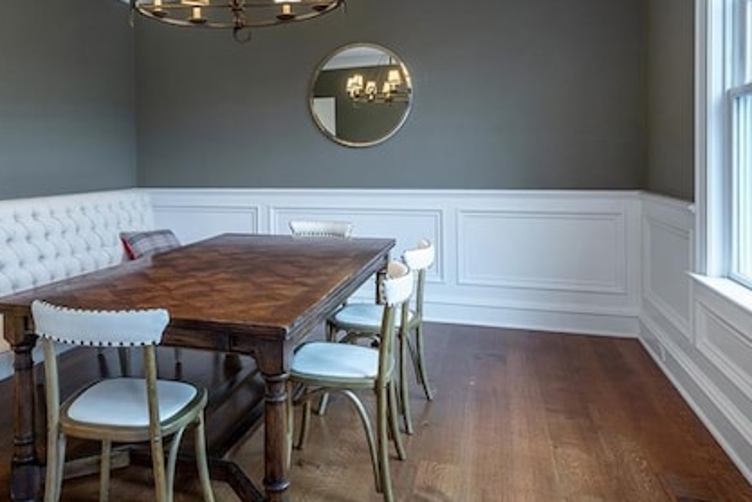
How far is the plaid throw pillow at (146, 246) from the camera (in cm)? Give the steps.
Edges: (122, 249), (175, 234)
Actual size ≈ 34.1 cm
Size in the image = √((175 - 122)² + (249 - 234)²) = 55 px
Focal length ≈ 580 px
Depth = focal length × actual size / size in the image = 580 × 34.1 / 55 = 359.6 cm
